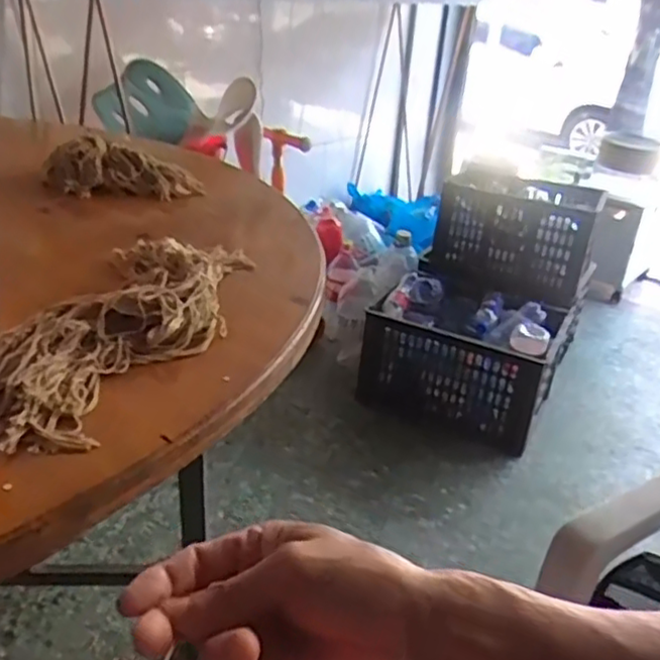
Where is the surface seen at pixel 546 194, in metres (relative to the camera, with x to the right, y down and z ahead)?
(0.604, -0.379, 1.912)

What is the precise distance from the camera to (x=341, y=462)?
1.680 meters

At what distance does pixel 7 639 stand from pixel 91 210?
2.610ft

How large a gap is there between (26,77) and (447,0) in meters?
1.190

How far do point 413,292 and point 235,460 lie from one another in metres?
0.673

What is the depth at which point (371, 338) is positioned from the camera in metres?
1.797

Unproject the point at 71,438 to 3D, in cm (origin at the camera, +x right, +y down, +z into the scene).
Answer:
(-18.7, 7.9, 49.6)

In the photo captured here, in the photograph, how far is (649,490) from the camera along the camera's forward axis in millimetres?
753

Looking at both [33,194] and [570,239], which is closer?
[33,194]

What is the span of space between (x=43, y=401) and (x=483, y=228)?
5.296 ft

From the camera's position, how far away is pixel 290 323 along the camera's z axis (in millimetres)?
701

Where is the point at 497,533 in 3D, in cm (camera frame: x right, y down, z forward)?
(37.6, 45.7, 154.1)

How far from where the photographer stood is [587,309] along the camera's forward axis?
2.475 metres

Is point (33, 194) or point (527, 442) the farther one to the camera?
point (527, 442)

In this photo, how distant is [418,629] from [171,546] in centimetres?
116.6

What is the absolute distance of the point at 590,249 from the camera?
2.174 meters

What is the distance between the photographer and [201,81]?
2699mm

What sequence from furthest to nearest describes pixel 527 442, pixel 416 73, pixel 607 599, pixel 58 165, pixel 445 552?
pixel 416 73 → pixel 527 442 → pixel 445 552 → pixel 58 165 → pixel 607 599

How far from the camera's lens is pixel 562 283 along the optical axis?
84.27 inches

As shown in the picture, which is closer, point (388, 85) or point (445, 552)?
point (445, 552)

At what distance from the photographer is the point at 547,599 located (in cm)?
35.0

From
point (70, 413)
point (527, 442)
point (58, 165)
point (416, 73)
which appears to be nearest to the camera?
point (70, 413)

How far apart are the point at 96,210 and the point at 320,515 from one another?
94.0 centimetres
